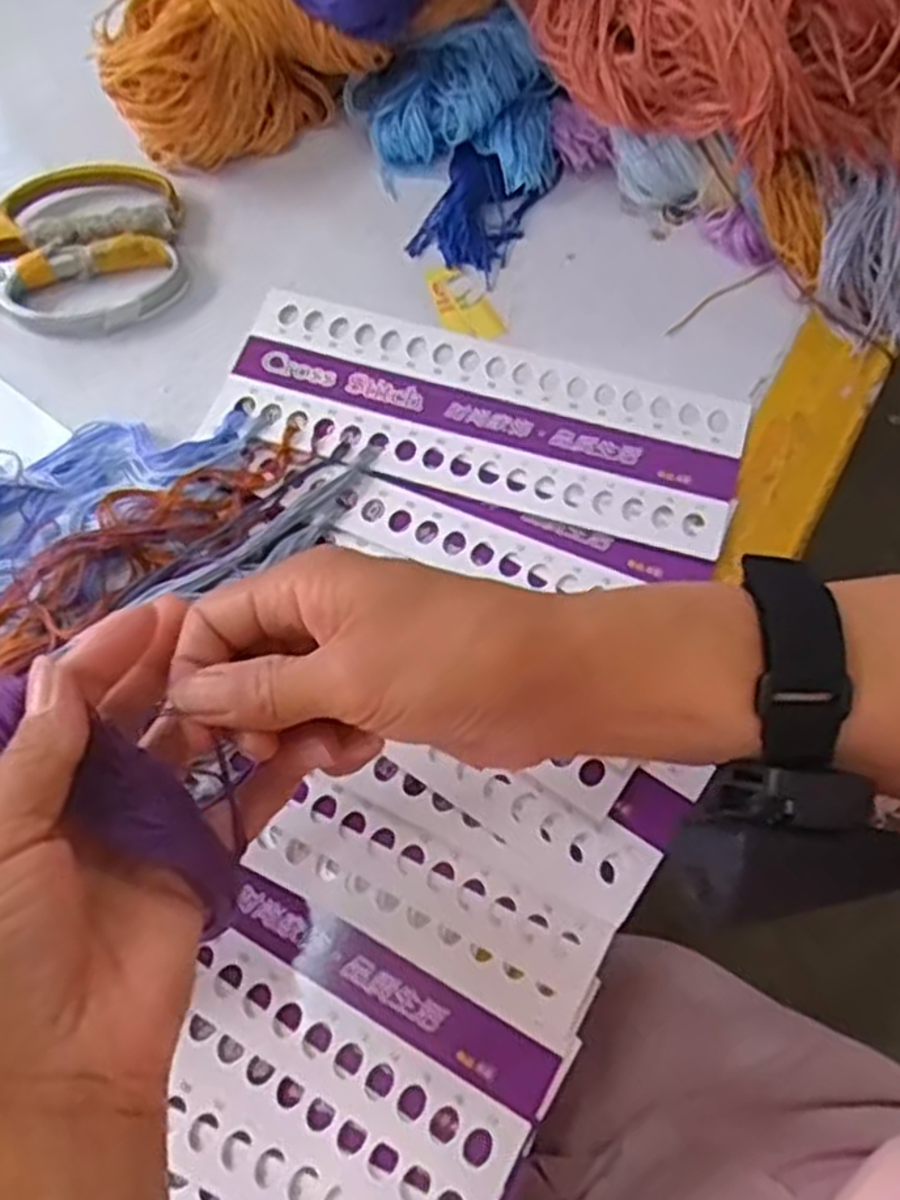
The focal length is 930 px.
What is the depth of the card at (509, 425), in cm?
43.7
